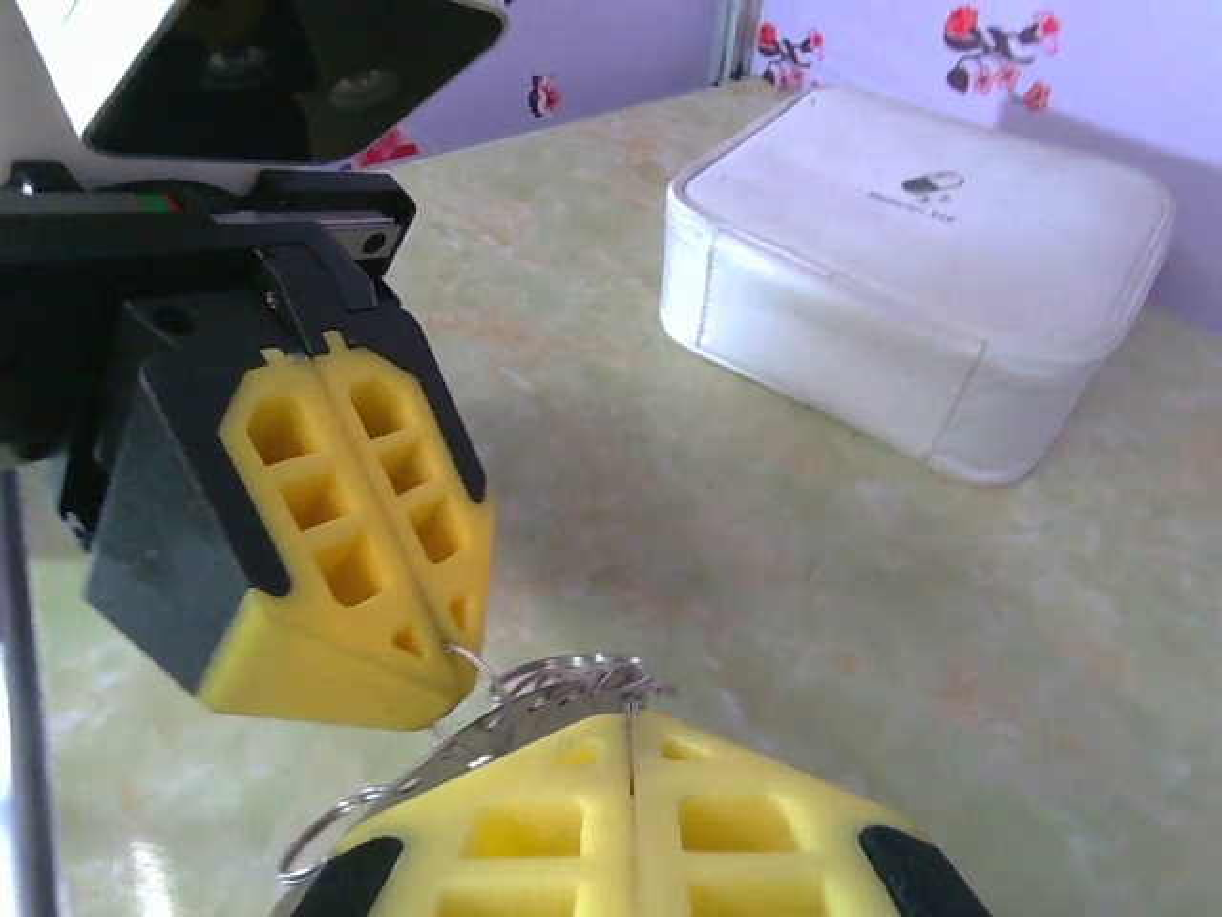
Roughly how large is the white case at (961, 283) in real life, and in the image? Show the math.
Physical span ≈ 25.3 cm
Edge pixels: (702, 158), (1108, 354)
Apparent span = √((1108 - 702)² + (354 - 158)²) = 451 px
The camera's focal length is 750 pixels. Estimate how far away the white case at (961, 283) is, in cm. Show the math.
Depth = focal length · physical span / apparent span = 750 · 25.3 / 451 = 42.1 cm
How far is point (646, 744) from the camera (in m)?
0.082
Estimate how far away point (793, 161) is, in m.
0.462
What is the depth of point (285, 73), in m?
0.094
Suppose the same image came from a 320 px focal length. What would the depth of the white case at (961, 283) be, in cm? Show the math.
Depth = focal length · physical span / apparent span = 320 · 25.3 / 451 = 18.0 cm
